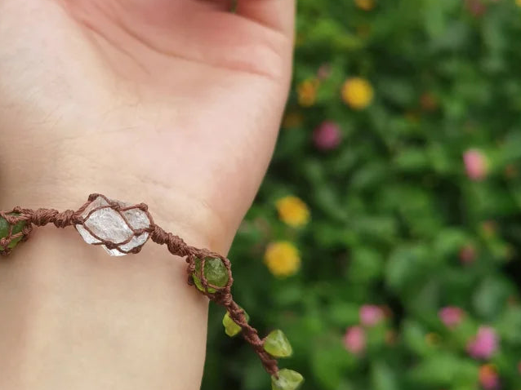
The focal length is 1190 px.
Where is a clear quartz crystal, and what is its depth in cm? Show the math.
Pixel: (115, 227)
Endpoints: (77, 224), (149, 232)
Apparent size = √((149 - 77)² + (232 - 224)²) = 72 px
True size ≈ 1.7 cm
Depth = focal length × true size / apparent size = 1190 × 1.7 / 72 = 28.1 cm
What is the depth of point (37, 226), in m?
0.29
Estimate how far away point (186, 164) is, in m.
0.31
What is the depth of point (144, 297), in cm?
28.6
